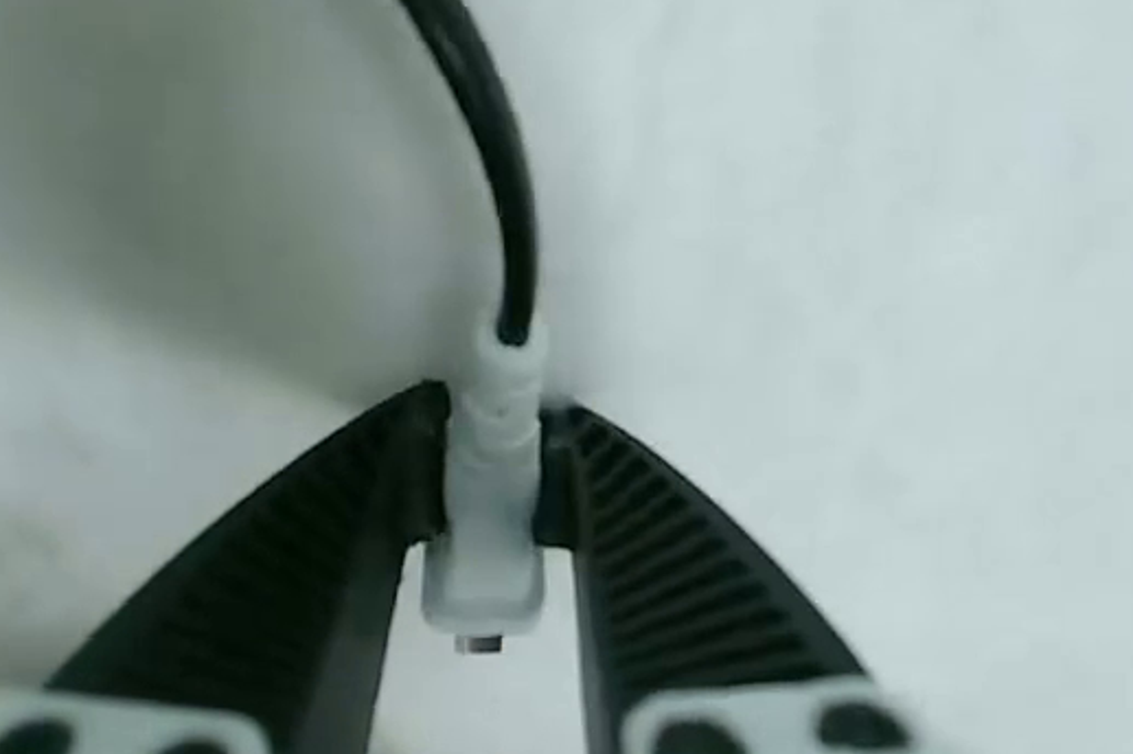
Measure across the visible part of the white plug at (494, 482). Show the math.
Actual span ≈ 1.2 cm
Opposite edges: (443, 482), (539, 483)
Span in the image = √((539 − 443)² + (483 − 482)²) = 96 px
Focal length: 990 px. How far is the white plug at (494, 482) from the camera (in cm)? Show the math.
Distance from the camera = focal length × actual span ÷ span in the image = 990 × 1.2 ÷ 96 = 12.4 cm
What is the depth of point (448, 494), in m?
0.124
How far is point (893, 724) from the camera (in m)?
0.077
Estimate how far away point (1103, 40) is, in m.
0.091
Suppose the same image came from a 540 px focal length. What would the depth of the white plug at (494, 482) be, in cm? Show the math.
Distance from the camera = focal length × actual span ÷ span in the image = 540 × 1.2 ÷ 96 = 6.8 cm
